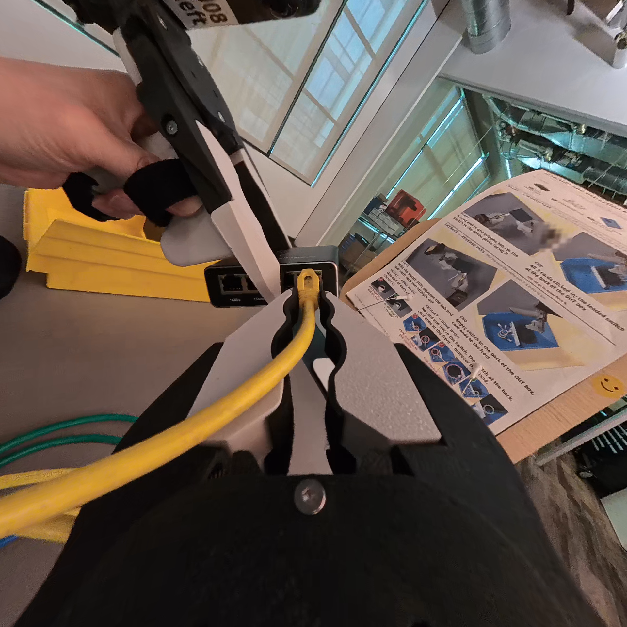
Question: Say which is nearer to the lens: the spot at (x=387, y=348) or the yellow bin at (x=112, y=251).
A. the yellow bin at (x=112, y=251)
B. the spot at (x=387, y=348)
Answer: B

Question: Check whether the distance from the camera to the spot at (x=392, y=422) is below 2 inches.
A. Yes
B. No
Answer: B

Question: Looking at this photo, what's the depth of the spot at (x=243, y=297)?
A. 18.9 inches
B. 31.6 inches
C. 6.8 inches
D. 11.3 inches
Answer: C

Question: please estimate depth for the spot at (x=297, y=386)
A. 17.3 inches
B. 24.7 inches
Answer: A

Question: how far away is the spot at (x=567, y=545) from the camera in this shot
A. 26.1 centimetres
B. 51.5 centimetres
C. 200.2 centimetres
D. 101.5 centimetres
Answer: C

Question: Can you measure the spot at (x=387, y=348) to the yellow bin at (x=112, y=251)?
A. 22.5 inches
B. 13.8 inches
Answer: B

